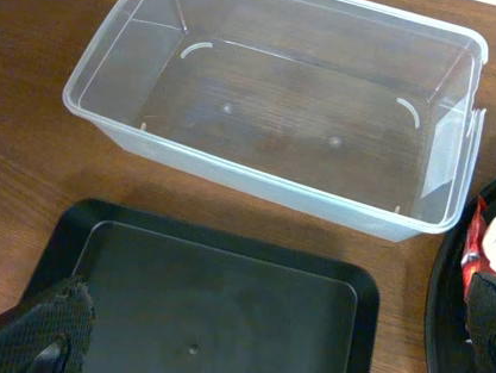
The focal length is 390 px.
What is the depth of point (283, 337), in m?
0.319
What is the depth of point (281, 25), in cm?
40.0
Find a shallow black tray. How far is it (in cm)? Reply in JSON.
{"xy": [218, 302], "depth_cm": 33.0}
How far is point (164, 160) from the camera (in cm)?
35.7
